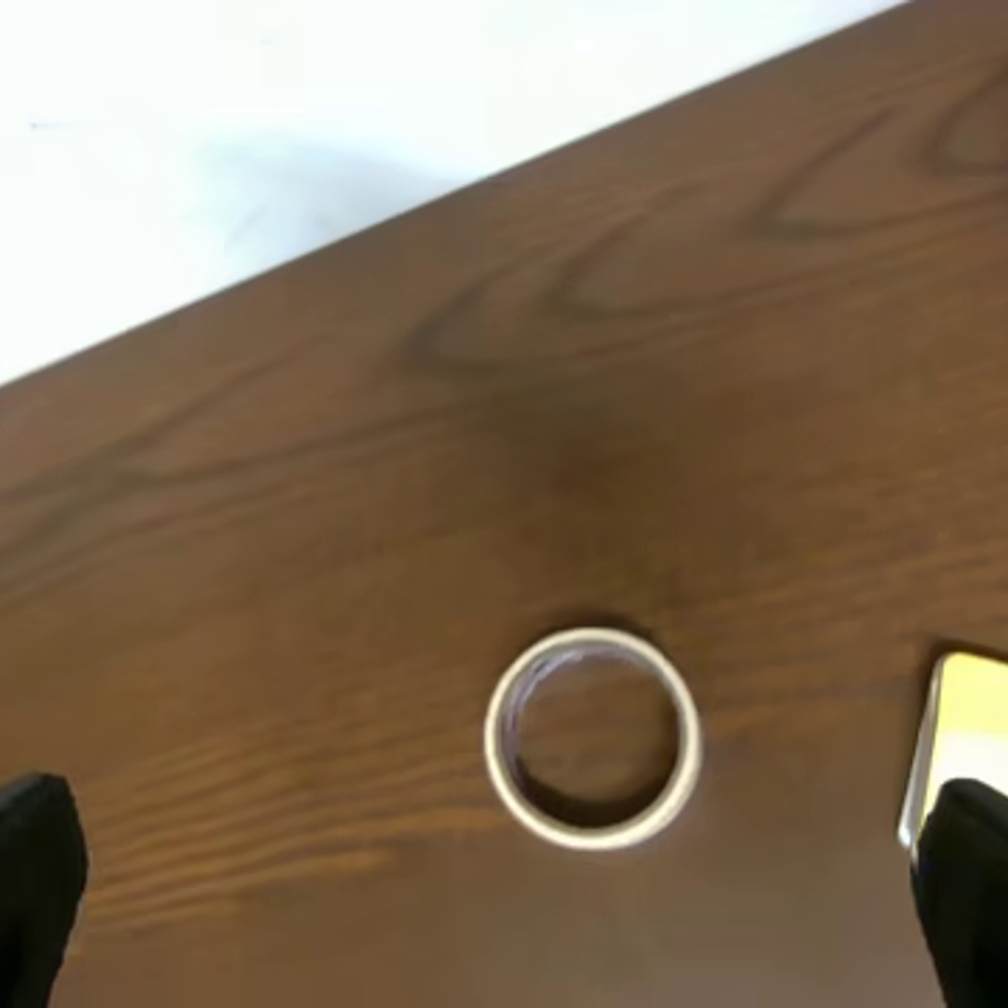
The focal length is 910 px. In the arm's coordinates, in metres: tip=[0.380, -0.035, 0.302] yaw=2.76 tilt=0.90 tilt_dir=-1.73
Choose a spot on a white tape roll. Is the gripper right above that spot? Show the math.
White tape roll: pixel (586, 642)
Spot straight below the gripper: (690, 887)
Gap right in the image ≈ -0.035 m
Gap up in the image ≈ 0.099 m
Image right, in the arm's axes = (cos(yaw), sin(yaw)) = (cos(2.76), sin(2.76)) = (-0.928, 0.372)
Image up, in the arm's axes = (-sin(yaw), cos(yaw)) = (-0.372, -0.928)
Move = gap right × image right + gap up × image up = -0.035 × (-0.928, 0.372) + 0.099 × (-0.372, -0.928) = (-0.004, -0.105) m
Target = tip + move = (0.380, -0.035) + (-0.004, -0.105) = (0.376, -0.140) m
Distance to move = √((-0.004)² + (-0.105)²) = 0.105 m
Lined up (within 0.02 m)? 0.105 ≥ 0.02, so no
